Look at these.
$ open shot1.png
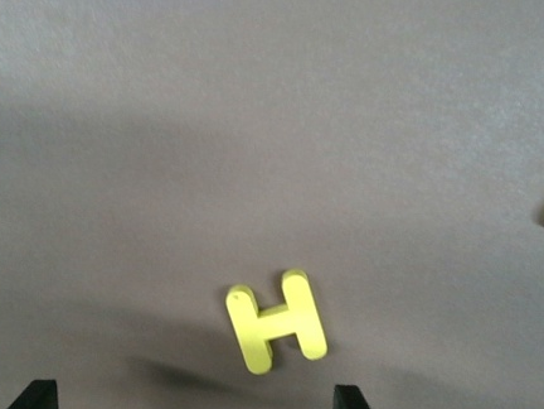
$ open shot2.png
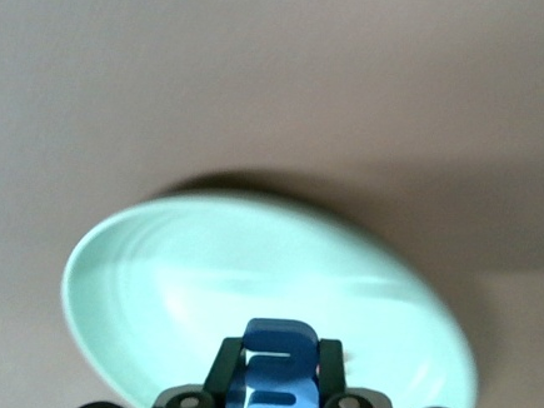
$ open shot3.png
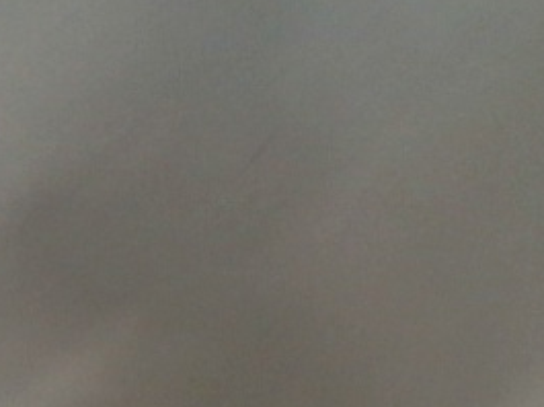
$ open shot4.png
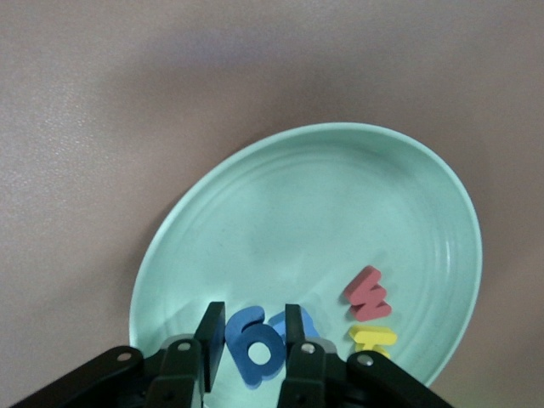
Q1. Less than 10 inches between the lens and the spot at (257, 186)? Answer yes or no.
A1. yes

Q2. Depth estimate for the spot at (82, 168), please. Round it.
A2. approximately 6 inches

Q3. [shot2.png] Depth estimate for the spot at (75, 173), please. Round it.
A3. approximately 9 inches

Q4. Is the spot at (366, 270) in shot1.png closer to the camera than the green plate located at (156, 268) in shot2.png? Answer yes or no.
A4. yes

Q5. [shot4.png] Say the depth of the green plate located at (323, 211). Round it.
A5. approximately 7 inches

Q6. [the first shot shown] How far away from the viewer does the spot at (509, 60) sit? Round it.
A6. approximately 7 inches

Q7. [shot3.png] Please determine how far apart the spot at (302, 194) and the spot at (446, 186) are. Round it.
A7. approximately 2 inches

